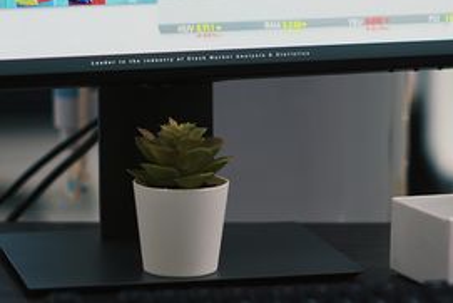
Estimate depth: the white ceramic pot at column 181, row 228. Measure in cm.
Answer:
130 cm.
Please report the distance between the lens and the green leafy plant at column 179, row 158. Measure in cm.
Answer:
130 cm.
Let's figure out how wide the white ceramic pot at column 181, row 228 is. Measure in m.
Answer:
0.05 m.
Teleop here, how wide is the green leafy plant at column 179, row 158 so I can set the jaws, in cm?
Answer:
5 cm.
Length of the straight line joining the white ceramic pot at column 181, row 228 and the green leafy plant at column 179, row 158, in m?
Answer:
0.04 m.
